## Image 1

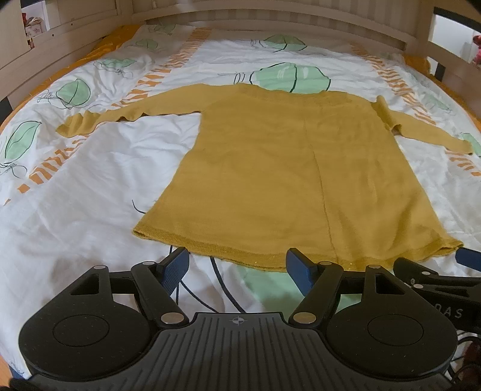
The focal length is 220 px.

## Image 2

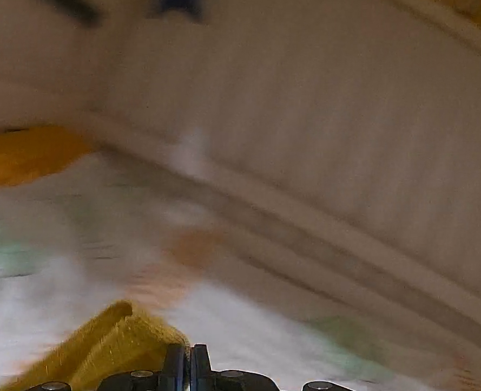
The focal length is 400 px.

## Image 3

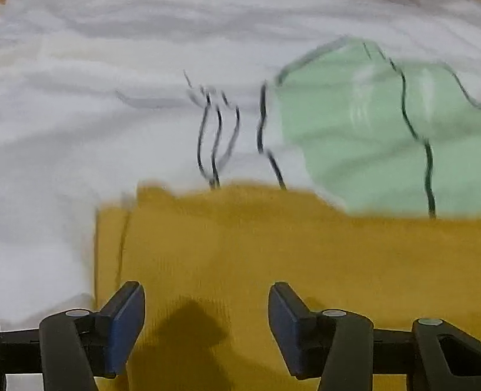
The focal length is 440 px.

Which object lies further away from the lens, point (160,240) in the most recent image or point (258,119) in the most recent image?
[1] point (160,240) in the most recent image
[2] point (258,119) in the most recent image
2
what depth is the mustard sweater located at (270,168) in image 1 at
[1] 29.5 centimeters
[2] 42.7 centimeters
1
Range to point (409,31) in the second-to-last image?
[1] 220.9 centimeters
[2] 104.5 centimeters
2
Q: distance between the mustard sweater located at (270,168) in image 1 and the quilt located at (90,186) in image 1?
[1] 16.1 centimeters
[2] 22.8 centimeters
2
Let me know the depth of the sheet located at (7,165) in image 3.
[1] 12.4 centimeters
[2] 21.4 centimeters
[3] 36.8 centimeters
2
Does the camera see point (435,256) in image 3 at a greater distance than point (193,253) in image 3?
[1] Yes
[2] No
1
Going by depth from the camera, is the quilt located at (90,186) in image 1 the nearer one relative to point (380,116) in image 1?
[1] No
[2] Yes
2
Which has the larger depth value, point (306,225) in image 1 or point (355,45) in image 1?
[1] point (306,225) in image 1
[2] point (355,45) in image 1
2
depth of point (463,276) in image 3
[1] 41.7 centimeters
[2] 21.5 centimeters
2
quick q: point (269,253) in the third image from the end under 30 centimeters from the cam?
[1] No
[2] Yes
2
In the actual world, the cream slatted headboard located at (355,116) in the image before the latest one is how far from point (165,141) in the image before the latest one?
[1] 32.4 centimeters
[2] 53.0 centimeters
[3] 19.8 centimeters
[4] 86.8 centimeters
2
